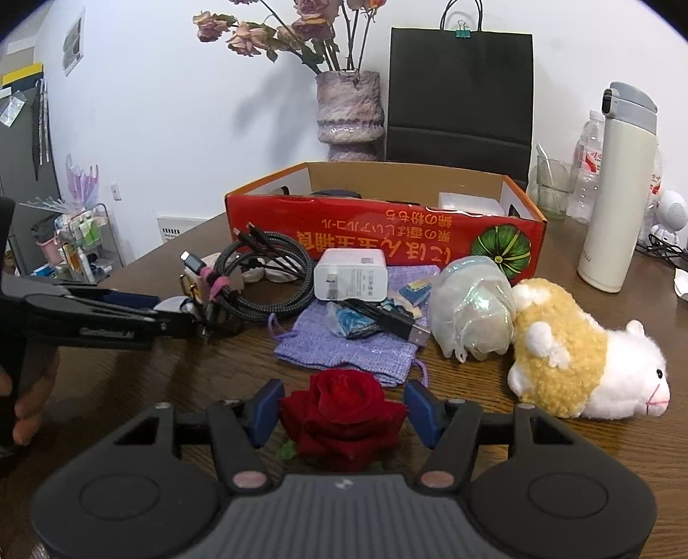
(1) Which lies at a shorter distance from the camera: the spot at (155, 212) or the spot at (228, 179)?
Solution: The spot at (228, 179).
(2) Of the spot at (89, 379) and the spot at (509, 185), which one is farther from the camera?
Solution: The spot at (509, 185).
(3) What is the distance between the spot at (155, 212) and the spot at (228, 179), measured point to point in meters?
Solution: 0.501 meters.
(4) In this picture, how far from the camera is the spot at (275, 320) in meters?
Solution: 0.243 meters.
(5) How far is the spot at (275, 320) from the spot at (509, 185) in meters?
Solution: 0.355 meters.
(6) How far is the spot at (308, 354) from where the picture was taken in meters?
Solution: 0.210 meters.
